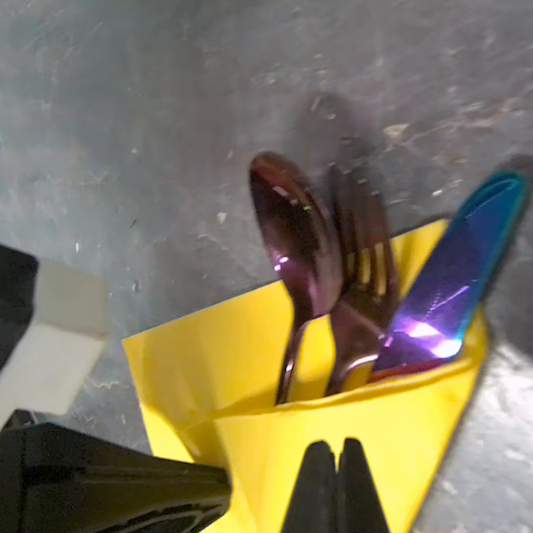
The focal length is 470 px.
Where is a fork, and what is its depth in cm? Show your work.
Pixel: (360, 317)
Edges: (361, 367), (365, 181)
Span in the image = √((365 − 361)² + (367 − 181)²) = 186 px
True span ≈ 5.2 cm
Distance = focal length × true span ÷ span in the image = 470 × 5.2 ÷ 186 = 13.1 cm
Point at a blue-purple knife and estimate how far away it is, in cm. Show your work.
Pixel: (434, 314)
Edges: (409, 372), (498, 173)
Span in the image = √((498 − 409)² + (372 − 173)²) = 218 px
True span ≈ 5.6 cm
Distance = focal length × true span ÷ span in the image = 470 × 5.6 ÷ 218 = 12.1 cm
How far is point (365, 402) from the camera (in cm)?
13.3
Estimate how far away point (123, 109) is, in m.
0.236
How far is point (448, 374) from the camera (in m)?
0.120
